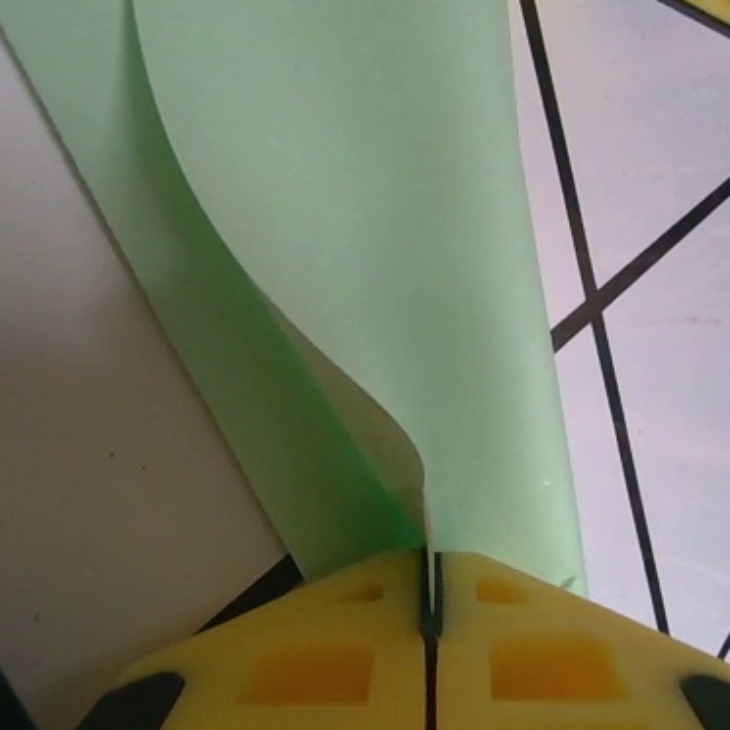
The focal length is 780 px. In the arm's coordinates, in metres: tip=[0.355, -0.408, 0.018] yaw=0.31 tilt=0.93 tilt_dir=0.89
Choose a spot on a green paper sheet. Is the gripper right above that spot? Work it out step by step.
Green paper sheet: pixel (314, 210)
Where the gripper would land: (390, 575)
Offset right in the image ≈ -0.016 m
Offset up in the image ≈ 0.045 m
Image right, in the arm's axes = (cos(yaw), sin(yaw)) = (cos(0.31), sin(0.31)) = (0.952, 0.305)
Image up, in the arm's axes = (-sin(yaw), cos(yaw)) = (-0.305, 0.952)
Move = offset right · image right + offset up · image up = -0.016 · (0.952, 0.305) + 0.045 · (-0.305, 0.952) = (-0.029, 0.038) m
Goal = tip + move = (0.355, -0.408) + (-0.029, 0.038) = (0.326, -0.370) m
Length of the move = √((-0.029)² + 0.038²) = 0.048 m
Lined up (within 0.02 m)? 0.048 ≥ 0.02, so no
